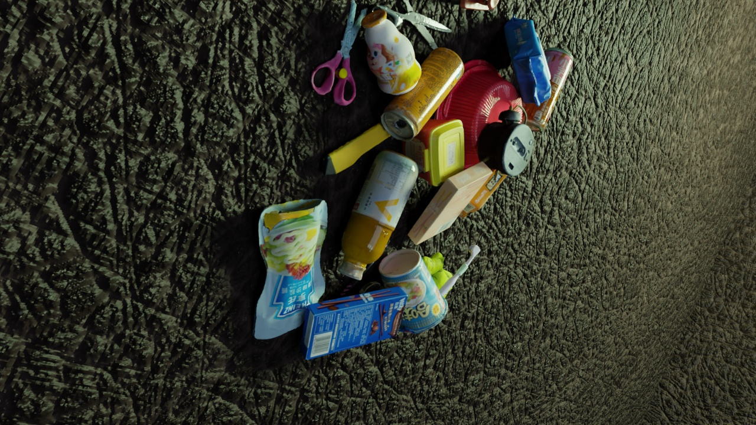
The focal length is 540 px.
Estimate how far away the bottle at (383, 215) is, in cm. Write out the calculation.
Opposite edges: (402, 154), (347, 277)
True span ≈ 19.4 cm
Span in pixels = √((402 - 347)² + (277 - 154)²) = 135 px
Depth = focal length · true span / span in pixels = 540 · 19.4 / 135 = 77.6 cm
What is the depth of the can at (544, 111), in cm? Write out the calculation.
Opposite edges: (562, 49), (529, 127)
True span ≈ 15.7 cm
Span in pixels = √((562 - 529)² + (127 - 49)²) = 85 px
Depth = focal length · true span / span in pixels = 540 · 15.7 / 85 = 99.7 cm
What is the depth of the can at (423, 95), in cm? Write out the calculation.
Opposite edges: (455, 52), (390, 135)
True span ≈ 15.2 cm
Span in pixels = √((455 - 390)² + (135 - 52)²) = 105 px
Depth = focal length · true span / span in pixels = 540 · 15.2 / 105 = 78.2 cm
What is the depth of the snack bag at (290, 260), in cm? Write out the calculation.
Opposite edges: (293, 200), (288, 332)
True span ≈ 17.7 cm
Span in pixels = √((293 - 288)² + (332 - 200)²) = 132 px
Depth = focal length · true span / span in pixels = 540 · 17.7 / 132 = 72.4 cm
